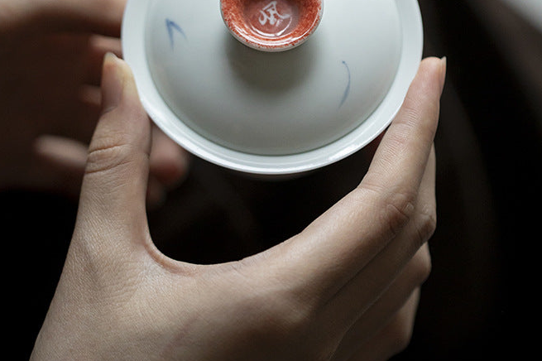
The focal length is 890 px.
Q1. I want to know how far the coral glazed lid knob at (271, 5) is from the gaiwan lid at (271, 36).
A1. Close to 0.4 inches.

